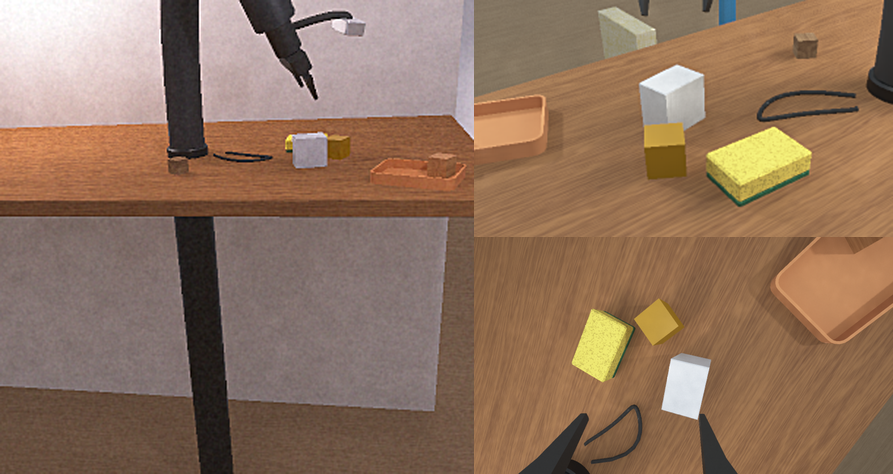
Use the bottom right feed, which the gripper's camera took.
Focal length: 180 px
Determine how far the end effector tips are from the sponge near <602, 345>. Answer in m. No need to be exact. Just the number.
0.15
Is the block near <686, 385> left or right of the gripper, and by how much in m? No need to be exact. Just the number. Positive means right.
0.03
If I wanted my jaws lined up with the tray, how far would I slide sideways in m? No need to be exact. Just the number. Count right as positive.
0.20
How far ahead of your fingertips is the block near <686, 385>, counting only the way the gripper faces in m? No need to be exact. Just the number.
0.06
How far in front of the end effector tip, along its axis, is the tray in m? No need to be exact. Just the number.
0.13
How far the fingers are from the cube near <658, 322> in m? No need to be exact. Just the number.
0.12
